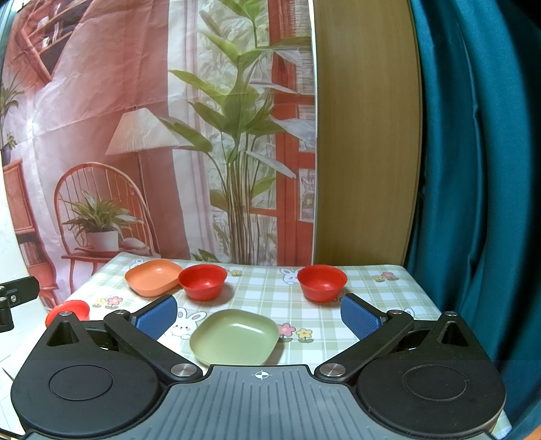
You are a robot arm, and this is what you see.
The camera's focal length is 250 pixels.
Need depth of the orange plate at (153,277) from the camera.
65.7 centimeters
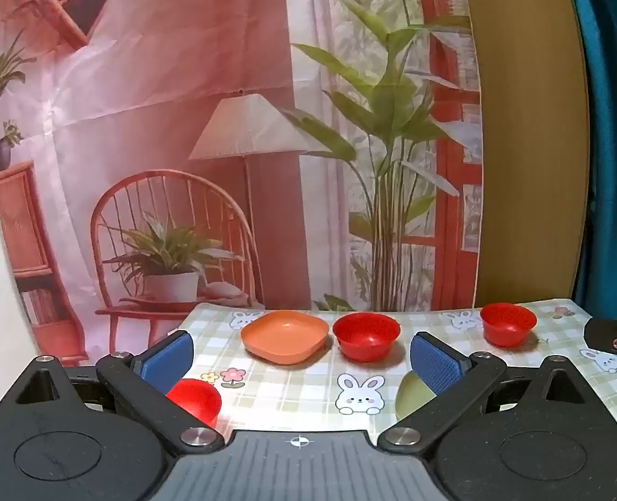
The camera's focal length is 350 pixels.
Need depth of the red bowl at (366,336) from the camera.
61.3 centimeters
